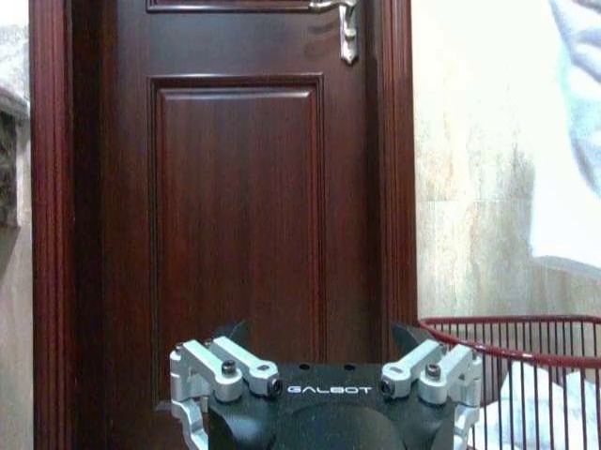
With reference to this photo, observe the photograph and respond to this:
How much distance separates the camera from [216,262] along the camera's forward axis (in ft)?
2.588

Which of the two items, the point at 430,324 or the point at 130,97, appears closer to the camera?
the point at 430,324

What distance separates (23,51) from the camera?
66.4 cm

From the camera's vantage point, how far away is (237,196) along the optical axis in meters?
0.793

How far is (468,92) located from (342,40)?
32.5 cm

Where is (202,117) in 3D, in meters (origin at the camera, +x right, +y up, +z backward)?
(-0.267, 0.214, -0.791)

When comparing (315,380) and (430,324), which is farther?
(430,324)

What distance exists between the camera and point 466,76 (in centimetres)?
72.2

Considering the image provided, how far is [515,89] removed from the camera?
725 millimetres

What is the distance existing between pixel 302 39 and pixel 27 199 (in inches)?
27.56

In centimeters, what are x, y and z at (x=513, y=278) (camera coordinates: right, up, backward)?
(48.1, -8.9, -70.7)

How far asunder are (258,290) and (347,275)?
23.3 centimetres

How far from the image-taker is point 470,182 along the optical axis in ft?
2.341

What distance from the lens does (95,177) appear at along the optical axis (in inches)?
29.24

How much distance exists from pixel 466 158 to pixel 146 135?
78.7 cm

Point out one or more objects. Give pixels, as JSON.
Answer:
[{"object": "towel", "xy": [575, 141]}, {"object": "hamper", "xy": [526, 370]}]

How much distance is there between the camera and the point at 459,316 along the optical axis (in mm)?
698

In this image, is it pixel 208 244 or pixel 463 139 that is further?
pixel 208 244
